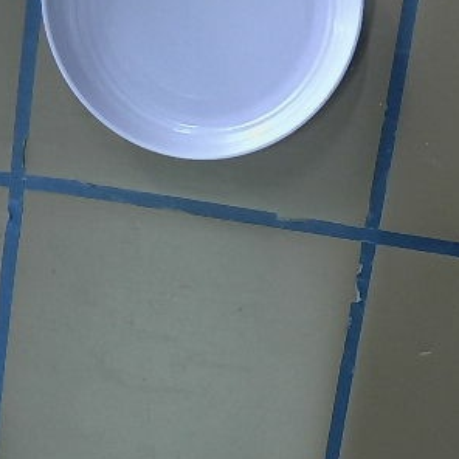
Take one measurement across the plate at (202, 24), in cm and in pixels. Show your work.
Physical span ≈ 19.5 cm
Opposite edges: (47, 33), (358, 33)
Apparent span = 358 - 47 = 311 px
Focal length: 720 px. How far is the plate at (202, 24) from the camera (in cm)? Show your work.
Depth = focal length × physical span / apparent span = 720 × 19.5 / 311 = 45.1 cm
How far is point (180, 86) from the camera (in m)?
0.470
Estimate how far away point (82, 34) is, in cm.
46.0
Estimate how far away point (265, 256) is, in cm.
48.9
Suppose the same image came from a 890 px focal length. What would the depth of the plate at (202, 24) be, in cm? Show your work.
Depth = focal length × physical span / apparent span = 890 × 19.5 / 311 = 55.8 cm
